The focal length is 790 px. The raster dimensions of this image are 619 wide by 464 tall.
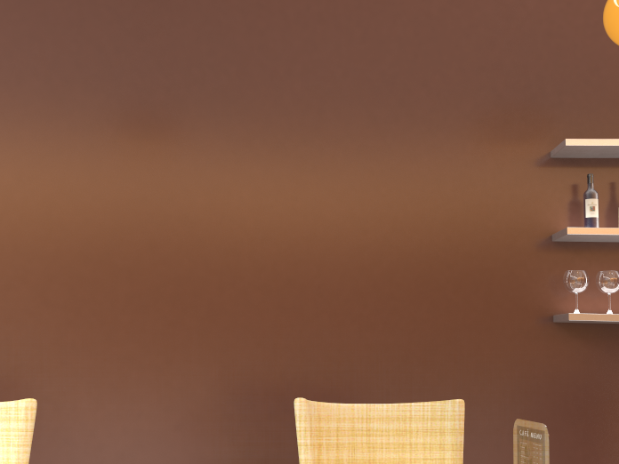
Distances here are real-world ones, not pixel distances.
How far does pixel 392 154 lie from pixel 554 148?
834 millimetres

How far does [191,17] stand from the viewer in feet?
13.3

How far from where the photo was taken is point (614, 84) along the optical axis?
4.33 m

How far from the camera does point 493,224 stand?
4.21 m

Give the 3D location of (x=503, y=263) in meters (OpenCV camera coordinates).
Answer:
(1.01, 0.17, 4.18)

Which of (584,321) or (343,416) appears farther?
(584,321)

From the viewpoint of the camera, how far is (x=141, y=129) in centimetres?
391

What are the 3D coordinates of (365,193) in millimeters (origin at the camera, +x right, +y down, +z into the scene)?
(292, -201, 4153)

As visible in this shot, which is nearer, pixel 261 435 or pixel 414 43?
pixel 261 435

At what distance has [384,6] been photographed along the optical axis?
170 inches

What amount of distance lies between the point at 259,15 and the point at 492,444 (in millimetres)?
2515

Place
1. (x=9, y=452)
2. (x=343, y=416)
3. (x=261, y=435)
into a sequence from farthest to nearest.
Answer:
(x=261, y=435)
(x=343, y=416)
(x=9, y=452)

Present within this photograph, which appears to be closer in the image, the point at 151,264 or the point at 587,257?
the point at 151,264

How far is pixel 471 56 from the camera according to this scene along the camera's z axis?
434 cm

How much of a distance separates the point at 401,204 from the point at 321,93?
2.36 feet

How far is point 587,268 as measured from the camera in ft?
13.7

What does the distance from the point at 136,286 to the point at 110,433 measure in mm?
709

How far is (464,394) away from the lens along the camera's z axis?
4.06 meters

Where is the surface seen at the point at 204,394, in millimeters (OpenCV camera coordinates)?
(-512, 796, 3818)

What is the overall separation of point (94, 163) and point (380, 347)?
170 centimetres

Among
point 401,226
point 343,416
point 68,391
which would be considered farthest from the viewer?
point 401,226

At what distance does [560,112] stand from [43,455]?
315 centimetres

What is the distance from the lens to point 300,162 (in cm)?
411
